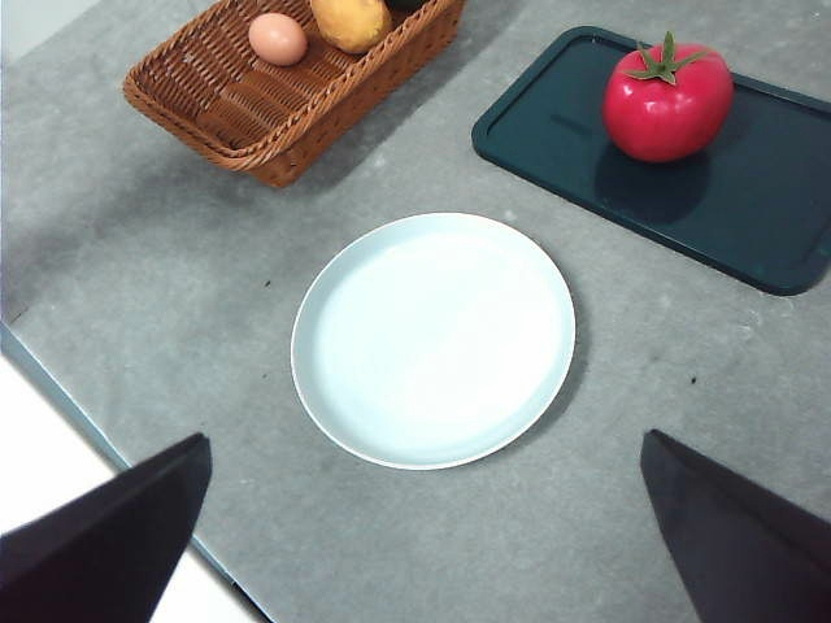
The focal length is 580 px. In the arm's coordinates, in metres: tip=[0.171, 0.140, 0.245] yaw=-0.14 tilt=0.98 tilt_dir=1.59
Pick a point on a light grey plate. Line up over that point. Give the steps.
Light grey plate: at (435, 338)
Where the gripper would land: (523, 604)
Gap right in the image ≈ -0.044 m
Gap up in the image ≈ 0.158 m
Image right, in the arm's axes = (cos(yaw), sin(yaw)) = (cos(-0.14), sin(-0.14)) = (0.990, -0.140)
Image up, in the arm's axes = (-sin(yaw), cos(yaw)) = (0.140, 0.990)
Move = gap right × image right + gap up × image up = -0.044 × (0.990, -0.140) + 0.158 × (0.140, 0.990) = (-0.021, 0.163) m
Target = tip + move = (0.171, 0.140) + (-0.021, 0.163) = (0.150, 0.303) m
Length of the move = √((-0.021)² + 0.163²) = 0.164 m
Lined up already (within 0.02 m)? 0.164 ≥ 0.02, so no
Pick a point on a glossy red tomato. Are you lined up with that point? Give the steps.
Glossy red tomato: at (665, 103)
Where the gripper would land: (523, 604)
Gap right in the image ≈ 0.119 m
Gap up in the image ≈ 0.276 m
Image right, in the arm's axes = (cos(yaw), sin(yaw)) = (cos(-0.14), sin(-0.14)) = (0.990, -0.140)
Image up, in the arm's axes = (-sin(yaw), cos(yaw)) = (0.140, 0.990)
Move = gap right × image right + gap up × image up = 0.119 × (0.990, -0.140) + 0.276 × (0.140, 0.990) = (0.156, 0.257) m
Target = tip + move = (0.171, 0.140) + (0.156, 0.257) = (0.327, 0.397) m
Length of the move = √(0.156² + 0.257²) = 0.301 m
Lined up (within 0.02 m)? 0.301 ≥ 0.02, so no
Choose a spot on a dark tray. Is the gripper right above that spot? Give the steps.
Dark tray: at (766, 195)
Where the gripper would land: (523, 604)
Gap right in the image ≈ 0.184 m
Gap up in the image ≈ 0.243 m
Image right, in the arm's axes = (cos(yaw), sin(yaw)) = (cos(-0.14), sin(-0.14)) = (0.990, -0.140)
Image up, in the arm's axes = (-sin(yaw), cos(yaw)) = (0.140, 0.990)
Move = gap right × image right + gap up × image up = 0.184 × (0.990, -0.140) + 0.243 × (0.140, 0.990) = (0.216, 0.215) m
Target = tip + move = (0.171, 0.140) + (0.216, 0.215) = (0.387, 0.355) m
Length of the move = √(0.216² + 0.215²) = 0.305 m
Lined up (within 0.02 m)? 0.305 ≥ 0.02, so no
